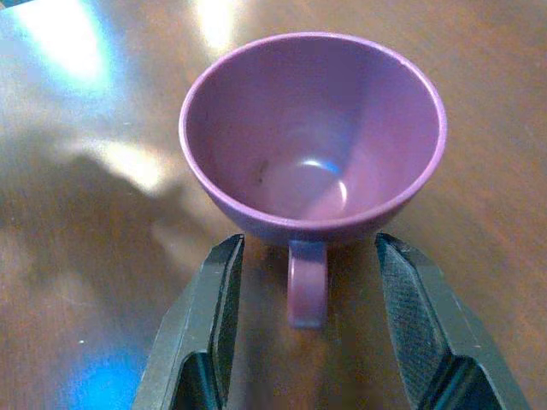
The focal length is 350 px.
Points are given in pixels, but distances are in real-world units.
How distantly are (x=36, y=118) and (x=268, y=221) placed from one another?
226 mm

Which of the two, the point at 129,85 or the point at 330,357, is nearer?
the point at 330,357

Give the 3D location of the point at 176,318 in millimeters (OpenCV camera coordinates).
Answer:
(-20, 25, 73)

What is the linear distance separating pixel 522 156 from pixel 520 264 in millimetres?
70

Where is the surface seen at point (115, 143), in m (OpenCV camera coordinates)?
(-0.100, -0.037, 0.219)

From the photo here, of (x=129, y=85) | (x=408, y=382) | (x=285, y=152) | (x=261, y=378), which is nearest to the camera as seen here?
(x=408, y=382)

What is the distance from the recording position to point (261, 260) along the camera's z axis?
0.561 feet

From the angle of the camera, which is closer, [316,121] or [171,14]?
[316,121]

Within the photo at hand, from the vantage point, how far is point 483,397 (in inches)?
2.44

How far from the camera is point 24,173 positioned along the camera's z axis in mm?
208

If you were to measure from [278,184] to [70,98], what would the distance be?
17.4 cm

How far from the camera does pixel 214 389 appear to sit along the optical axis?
70 mm

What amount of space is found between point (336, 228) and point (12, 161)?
221mm

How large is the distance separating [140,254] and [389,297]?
0.414 feet

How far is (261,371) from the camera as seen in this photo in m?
0.141

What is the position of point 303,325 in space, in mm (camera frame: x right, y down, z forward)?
(9, 35, 98)

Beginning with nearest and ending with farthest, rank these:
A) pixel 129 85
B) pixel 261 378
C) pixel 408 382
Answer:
pixel 408 382
pixel 261 378
pixel 129 85

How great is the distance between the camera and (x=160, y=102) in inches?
9.27

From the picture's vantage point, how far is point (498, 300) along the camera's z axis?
0.151 m

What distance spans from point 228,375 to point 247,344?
0.248 feet

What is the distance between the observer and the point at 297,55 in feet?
0.481

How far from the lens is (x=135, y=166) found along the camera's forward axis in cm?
20.8

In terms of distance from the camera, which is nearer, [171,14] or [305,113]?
[305,113]
